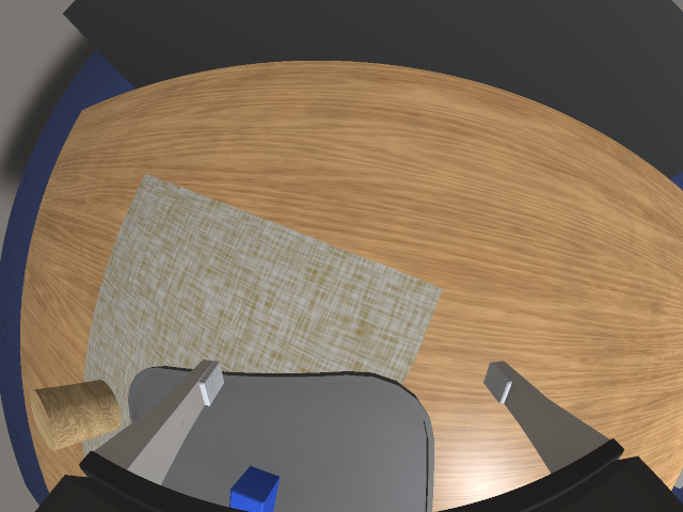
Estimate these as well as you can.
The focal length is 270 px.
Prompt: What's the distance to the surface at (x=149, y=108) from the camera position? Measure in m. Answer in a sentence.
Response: In this image, the depth of the surface at (x=149, y=108) is roughly 0.227 m.

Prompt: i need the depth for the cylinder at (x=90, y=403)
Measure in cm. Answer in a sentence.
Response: The distance between the lens and the cylinder at (x=90, y=403) is 13.2 cm.

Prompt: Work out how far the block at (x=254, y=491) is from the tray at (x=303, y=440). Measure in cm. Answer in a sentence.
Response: Between the block at (x=254, y=491) and the tray at (x=303, y=440), the distance is 5.0 cm.

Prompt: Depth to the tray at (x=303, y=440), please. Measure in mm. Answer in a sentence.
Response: The tray at (x=303, y=440) appears at a camera distance of 144 mm.

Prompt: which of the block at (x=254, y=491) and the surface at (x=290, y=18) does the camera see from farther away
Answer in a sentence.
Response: Looking at the block at (x=254, y=491) and the surface at (x=290, y=18), the one further back is the surface at (x=290, y=18).

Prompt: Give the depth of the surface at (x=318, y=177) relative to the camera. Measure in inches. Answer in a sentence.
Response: From where the picture was taken, the surface at (x=318, y=177) is about 7.1 in away.

